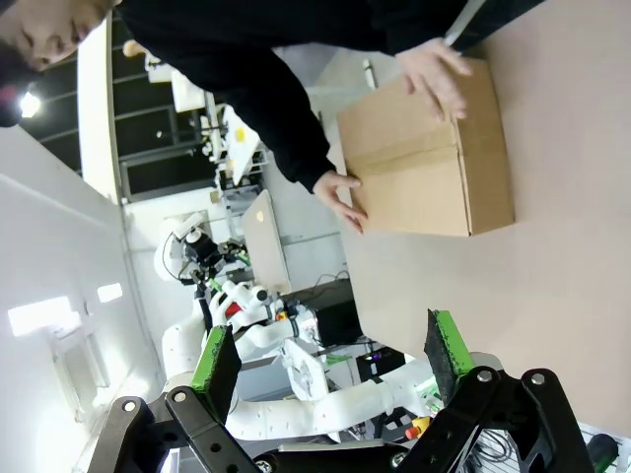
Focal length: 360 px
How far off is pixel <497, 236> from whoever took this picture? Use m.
approx. 0.525 metres
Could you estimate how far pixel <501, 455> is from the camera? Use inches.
approx. 29.8 inches
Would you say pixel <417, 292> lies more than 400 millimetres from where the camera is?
yes
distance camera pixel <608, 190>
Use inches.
approx. 12.7 inches
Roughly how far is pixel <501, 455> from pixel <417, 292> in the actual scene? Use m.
approx. 0.535 metres
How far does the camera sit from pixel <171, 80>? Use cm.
approx. 477.6 centimetres
